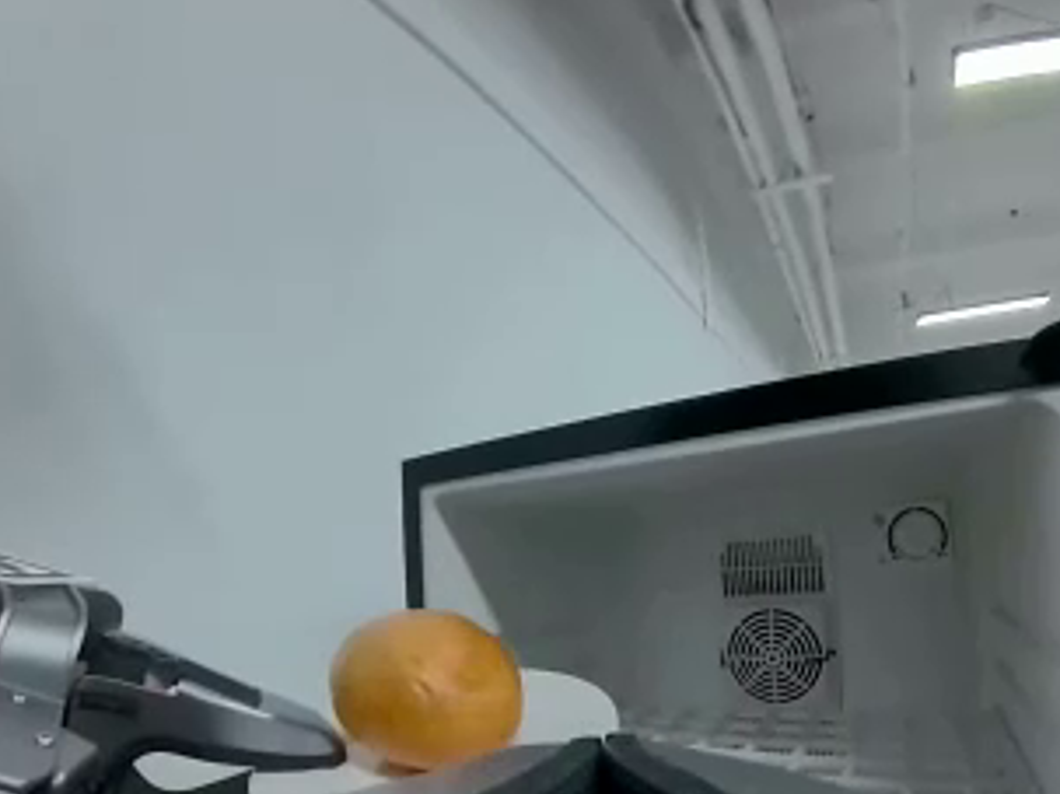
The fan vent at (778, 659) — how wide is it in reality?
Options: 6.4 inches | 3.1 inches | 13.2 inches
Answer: 3.1 inches
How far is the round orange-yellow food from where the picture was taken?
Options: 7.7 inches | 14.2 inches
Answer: 7.7 inches
